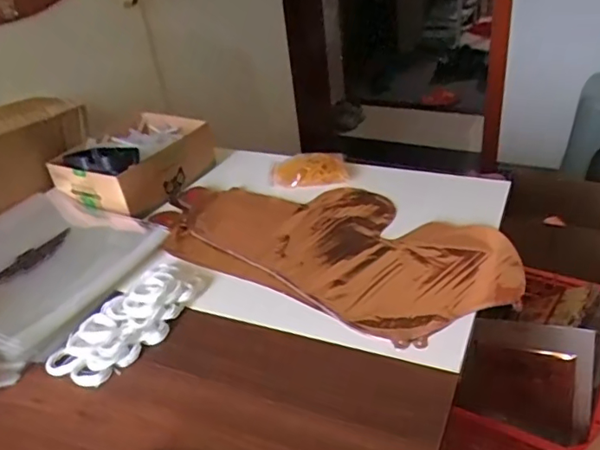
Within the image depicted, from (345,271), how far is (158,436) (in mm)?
287

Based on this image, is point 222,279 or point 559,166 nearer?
point 222,279

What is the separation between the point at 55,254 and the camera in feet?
2.104

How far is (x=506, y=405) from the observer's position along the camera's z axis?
0.787m

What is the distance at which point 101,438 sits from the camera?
17.11 inches

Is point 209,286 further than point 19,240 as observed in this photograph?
No

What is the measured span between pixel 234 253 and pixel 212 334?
12.4 cm

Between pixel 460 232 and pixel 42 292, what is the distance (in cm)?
46.9

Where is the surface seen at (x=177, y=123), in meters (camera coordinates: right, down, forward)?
(-0.176, -0.147, 0.791)

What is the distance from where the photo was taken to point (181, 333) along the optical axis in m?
0.523

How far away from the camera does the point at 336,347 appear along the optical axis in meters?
0.488

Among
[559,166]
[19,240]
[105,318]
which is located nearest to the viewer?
[105,318]

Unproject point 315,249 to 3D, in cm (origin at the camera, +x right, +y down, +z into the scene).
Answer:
(2.0, 3.0, 65.5)

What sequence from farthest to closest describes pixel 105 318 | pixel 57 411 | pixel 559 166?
1. pixel 559 166
2. pixel 105 318
3. pixel 57 411

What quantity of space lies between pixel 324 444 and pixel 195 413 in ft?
0.365

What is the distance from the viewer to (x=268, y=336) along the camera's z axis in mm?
508

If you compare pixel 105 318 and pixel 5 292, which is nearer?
pixel 105 318

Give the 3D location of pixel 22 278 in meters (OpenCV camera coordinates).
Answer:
(-0.299, 0.058, 0.603)

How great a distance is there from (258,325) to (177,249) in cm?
17.2

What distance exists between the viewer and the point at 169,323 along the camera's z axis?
21.01 inches

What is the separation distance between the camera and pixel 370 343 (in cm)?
48.2

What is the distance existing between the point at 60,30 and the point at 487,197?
707 millimetres

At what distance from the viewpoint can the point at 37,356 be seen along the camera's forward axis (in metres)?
0.521
